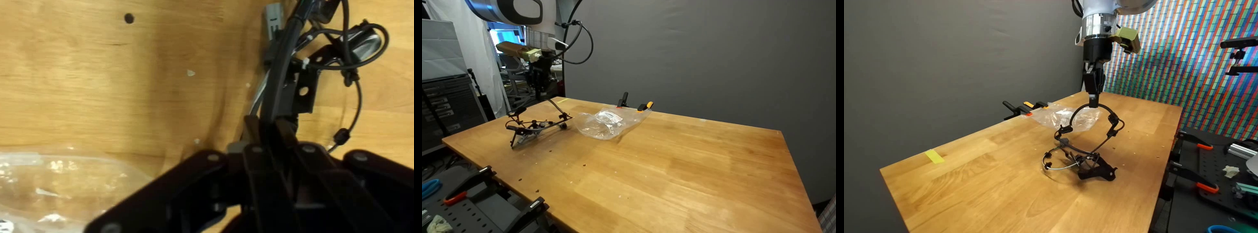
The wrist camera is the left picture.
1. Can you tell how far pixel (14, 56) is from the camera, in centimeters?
Approximately 28.1 centimeters
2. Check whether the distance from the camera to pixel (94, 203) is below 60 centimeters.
Yes
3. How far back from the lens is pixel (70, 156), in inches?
Approximately 12.2 inches
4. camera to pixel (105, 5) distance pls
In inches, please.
Approximately 11.3 inches
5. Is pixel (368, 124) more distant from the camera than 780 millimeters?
No
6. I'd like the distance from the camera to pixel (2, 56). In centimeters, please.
Approximately 28.0 centimeters
